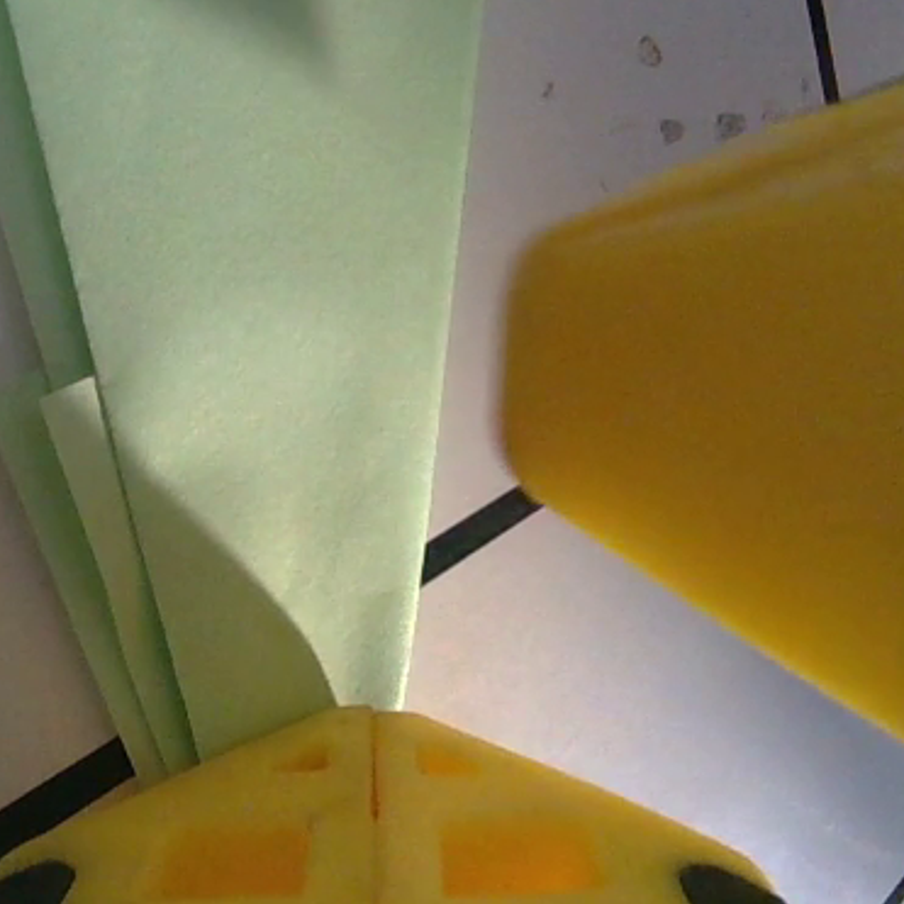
**Question:** is the paper at [244, 3] on the gripper's right side
(yes/no)
**Answer:** no

**Question:** Along the approach axis only, how far from the fingertips to the paper at [244, 3]? Use a full sentence.
**Answer:** The fingertips would come level with the paper at [244, 3] after a forward move of 0.022 m.

**Question:** Which one, up or down in the camera frame, makes the tool point straight at the paper at [244, 3]? Use a full sentence.
**Answer:** As shown by the wrist cam, the gripper reaches the paper at [244, 3] in aim by moving up.

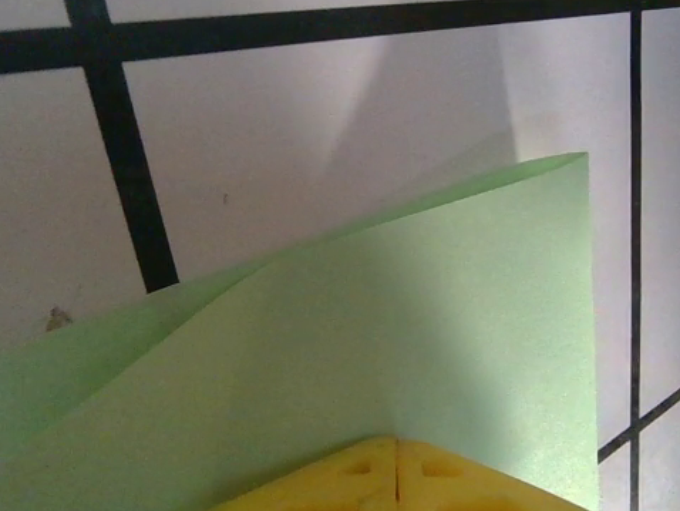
**Question:** Along the approach axis only, how far from the fingertips to the green paper at [436, 325]? Use a full sentence.
**Answer:** The fingertips would come level with the green paper at [436, 325] after a forward move of 0.010 m.

**Question:** Which one, up or down in the camera frame, makes the tool point straight at the green paper at [436, 325]? Use a full sentence.
**Answer:** As shown by the wrist cam, the gripper reaches the green paper at [436, 325] in aim by moving up.

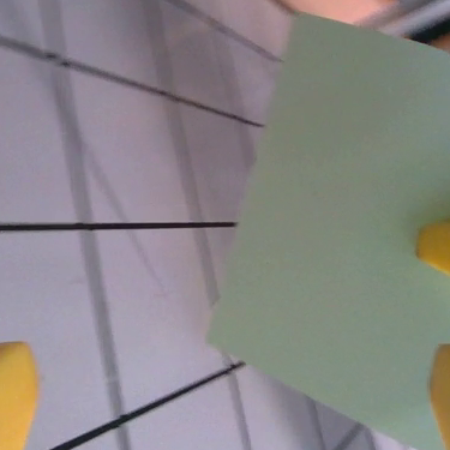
**Question:** Along the approach axis only, how far from the fingertips to the green paper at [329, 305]? Use a full sentence.
**Answer:** The fingertips would come level with the green paper after a forward move of 0.110 m.

